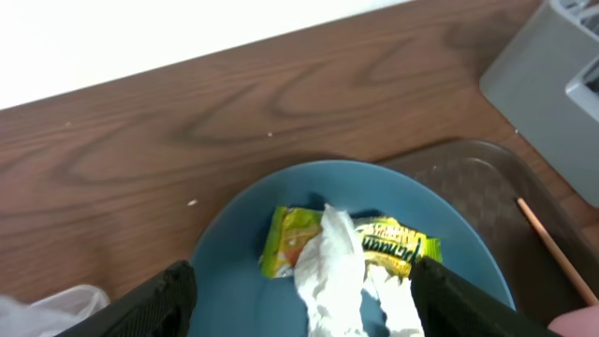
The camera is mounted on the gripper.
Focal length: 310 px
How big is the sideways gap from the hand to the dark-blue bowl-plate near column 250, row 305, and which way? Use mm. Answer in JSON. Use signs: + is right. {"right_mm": -35}
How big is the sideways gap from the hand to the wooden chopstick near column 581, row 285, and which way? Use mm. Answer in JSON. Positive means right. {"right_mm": 212}
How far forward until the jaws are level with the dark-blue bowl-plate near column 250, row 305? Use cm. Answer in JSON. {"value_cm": 7.4}
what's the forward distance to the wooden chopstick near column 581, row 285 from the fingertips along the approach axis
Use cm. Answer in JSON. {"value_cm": 9.5}
